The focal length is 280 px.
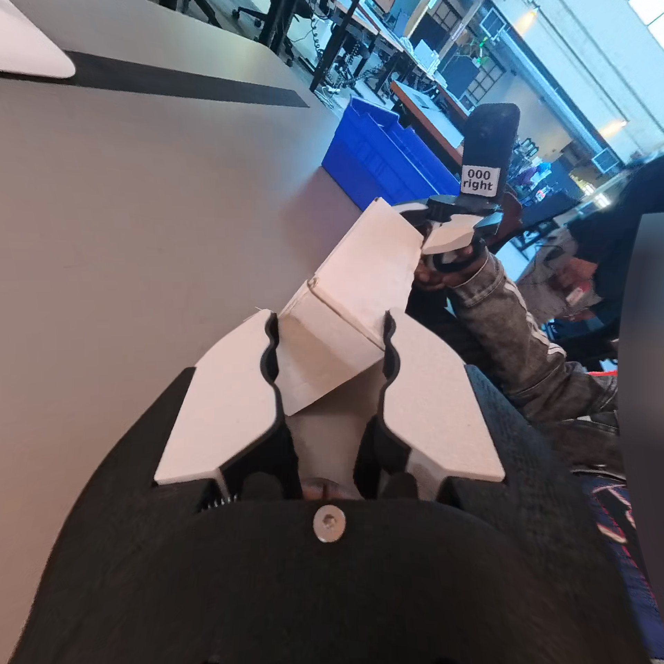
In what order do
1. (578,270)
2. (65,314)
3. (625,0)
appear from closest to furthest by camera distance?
(65,314)
(578,270)
(625,0)

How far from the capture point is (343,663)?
0.04 meters

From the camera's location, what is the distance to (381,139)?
39.2 cm

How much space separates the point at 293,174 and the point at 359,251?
11.93 inches

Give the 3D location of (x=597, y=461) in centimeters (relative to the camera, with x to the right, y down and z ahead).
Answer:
(30.3, 14.8, 31.8)

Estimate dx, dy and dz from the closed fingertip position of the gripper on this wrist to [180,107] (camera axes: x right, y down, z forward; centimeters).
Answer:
(-17.3, -24.7, 17.6)

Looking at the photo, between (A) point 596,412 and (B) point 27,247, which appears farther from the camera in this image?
(A) point 596,412

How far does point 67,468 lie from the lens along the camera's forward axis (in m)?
0.13

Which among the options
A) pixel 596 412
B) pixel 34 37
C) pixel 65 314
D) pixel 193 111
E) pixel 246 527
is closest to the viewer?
pixel 246 527

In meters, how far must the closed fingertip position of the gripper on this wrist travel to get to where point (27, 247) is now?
0.18

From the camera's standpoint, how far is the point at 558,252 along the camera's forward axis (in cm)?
101.2

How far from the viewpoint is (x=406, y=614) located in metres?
0.04

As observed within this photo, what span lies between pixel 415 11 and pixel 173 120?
24.035 feet

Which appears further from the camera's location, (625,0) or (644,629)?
(625,0)

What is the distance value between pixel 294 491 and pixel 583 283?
1.19 metres

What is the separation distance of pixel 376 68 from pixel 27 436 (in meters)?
6.06

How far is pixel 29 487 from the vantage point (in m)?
0.12

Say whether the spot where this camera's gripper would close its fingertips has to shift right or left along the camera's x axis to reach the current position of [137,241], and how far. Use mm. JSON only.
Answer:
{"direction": "left", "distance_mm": 142}

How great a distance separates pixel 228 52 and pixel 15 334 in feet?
1.95

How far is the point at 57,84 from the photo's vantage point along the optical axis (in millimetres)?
234

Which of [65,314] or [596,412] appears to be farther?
[596,412]

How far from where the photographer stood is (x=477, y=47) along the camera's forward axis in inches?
196.52

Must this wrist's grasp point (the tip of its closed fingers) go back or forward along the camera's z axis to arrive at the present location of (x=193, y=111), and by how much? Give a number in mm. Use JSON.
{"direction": "forward", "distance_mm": 186}

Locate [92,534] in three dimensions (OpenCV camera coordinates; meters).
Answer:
(-0.044, 0.037, 0.051)

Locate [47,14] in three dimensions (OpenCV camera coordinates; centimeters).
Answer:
(-27.6, -30.9, 27.1)

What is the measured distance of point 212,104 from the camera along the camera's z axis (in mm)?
363

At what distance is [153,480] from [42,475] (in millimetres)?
111
